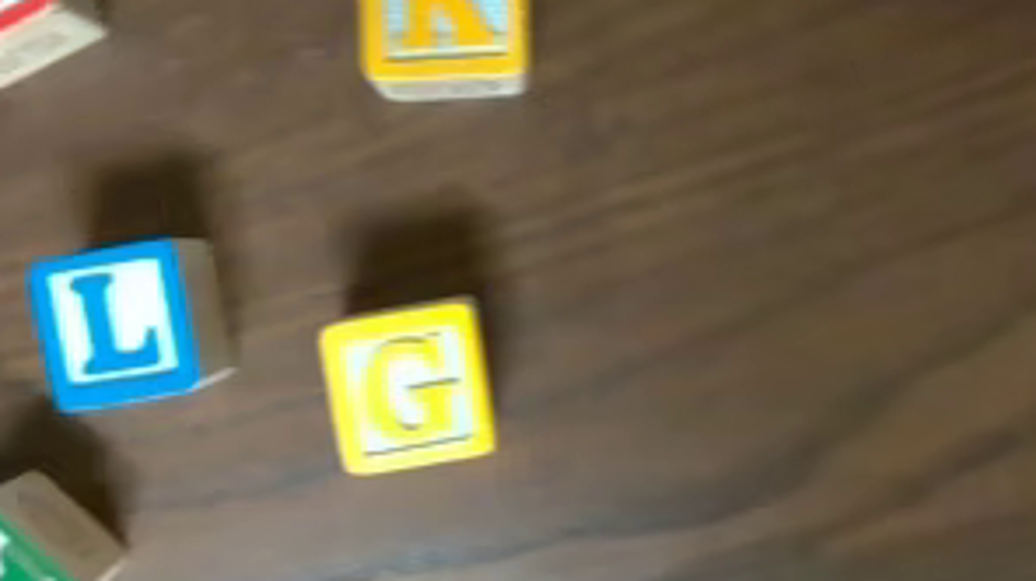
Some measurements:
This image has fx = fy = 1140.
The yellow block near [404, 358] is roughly 31 millimeters across.
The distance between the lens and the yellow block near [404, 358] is 220 millimeters.
